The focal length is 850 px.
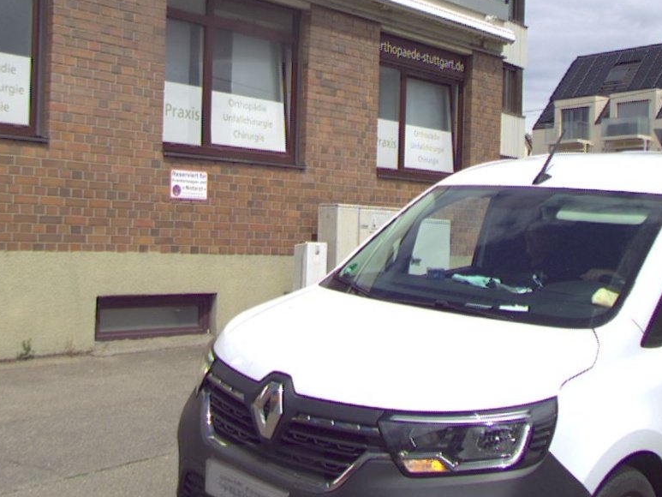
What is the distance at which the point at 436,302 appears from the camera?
3.52 metres

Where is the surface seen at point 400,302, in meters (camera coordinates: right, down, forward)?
(0.28, 0.21, 3.59)

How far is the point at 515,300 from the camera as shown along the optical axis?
3.47m

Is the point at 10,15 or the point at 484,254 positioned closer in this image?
the point at 484,254

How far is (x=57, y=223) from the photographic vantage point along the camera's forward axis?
7.53 m

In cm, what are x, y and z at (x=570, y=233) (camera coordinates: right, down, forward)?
(133, -8, 492)

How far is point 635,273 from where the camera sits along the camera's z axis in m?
3.46

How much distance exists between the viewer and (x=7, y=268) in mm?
7173

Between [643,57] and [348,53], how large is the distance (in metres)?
51.4

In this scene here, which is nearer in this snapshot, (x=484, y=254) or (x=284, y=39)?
(x=484, y=254)

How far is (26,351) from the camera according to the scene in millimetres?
7347

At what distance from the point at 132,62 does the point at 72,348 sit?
106 inches

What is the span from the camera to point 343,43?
33.4 feet

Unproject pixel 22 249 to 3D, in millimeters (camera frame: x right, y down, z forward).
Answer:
(-2717, 11, 7286)

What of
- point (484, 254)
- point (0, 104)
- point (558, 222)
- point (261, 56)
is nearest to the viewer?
point (558, 222)

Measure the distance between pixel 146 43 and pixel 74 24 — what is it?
779 millimetres

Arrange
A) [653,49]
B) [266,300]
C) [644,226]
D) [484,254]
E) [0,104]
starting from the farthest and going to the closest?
[653,49] > [0,104] > [484,254] > [266,300] > [644,226]

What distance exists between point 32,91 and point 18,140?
0.53m

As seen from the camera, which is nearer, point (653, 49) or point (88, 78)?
point (88, 78)

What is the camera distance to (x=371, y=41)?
10.6 metres

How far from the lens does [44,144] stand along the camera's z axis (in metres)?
7.41

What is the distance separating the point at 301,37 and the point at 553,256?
19.0ft

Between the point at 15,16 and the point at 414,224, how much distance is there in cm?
480
